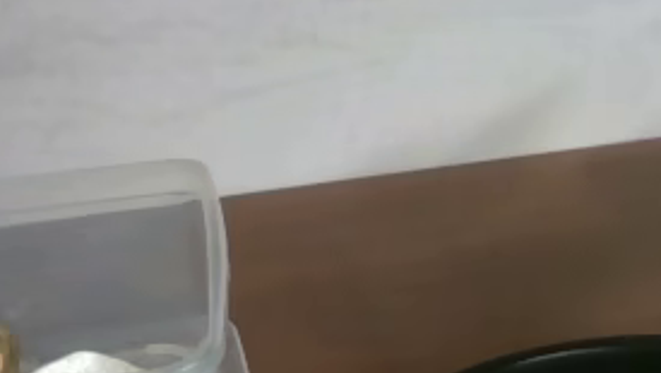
Question: the camera and the tub at (106, 246) less than 57 cm apart?
Answer: yep

Question: Where along the depth axis is the spot at (265, 330), counting from the camera? I need it in cm. Just the number.
Answer: 45.6

Question: What is the distance between the camera and the spot at (292, 181)? I need it in cm. Just the number.
Answer: 64.1

